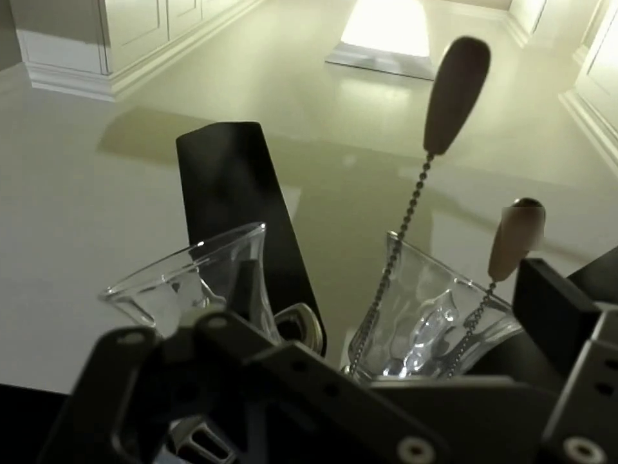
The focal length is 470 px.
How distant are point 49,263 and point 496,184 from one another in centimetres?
124.0

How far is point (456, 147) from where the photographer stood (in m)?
1.674

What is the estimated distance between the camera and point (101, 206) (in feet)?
3.605

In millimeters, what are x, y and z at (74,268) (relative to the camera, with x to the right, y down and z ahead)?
(-460, 72, 922)

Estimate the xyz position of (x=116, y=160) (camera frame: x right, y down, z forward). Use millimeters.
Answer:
(-524, -194, 1283)

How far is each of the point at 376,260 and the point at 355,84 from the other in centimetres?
124.5

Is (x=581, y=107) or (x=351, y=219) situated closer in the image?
(x=351, y=219)

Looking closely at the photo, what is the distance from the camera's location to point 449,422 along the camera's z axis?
3.42 inches

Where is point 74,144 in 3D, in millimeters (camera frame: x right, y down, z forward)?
(-666, -250, 1333)

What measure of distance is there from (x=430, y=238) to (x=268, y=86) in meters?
1.085

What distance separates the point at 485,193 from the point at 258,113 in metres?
0.818

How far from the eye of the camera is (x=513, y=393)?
0.096m

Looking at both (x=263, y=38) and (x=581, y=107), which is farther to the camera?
(x=263, y=38)

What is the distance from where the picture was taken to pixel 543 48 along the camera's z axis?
3058mm

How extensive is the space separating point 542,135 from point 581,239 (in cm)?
73.2

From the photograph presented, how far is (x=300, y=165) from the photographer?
4.643 ft

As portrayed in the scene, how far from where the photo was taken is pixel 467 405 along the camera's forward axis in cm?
9.2

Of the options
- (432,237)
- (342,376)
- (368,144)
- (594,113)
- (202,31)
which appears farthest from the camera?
(202,31)

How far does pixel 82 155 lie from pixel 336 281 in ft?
2.611

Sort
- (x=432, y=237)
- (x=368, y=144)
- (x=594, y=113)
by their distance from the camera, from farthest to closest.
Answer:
(x=594, y=113) → (x=368, y=144) → (x=432, y=237)

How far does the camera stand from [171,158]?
1337mm

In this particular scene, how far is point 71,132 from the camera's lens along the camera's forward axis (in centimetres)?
139.0
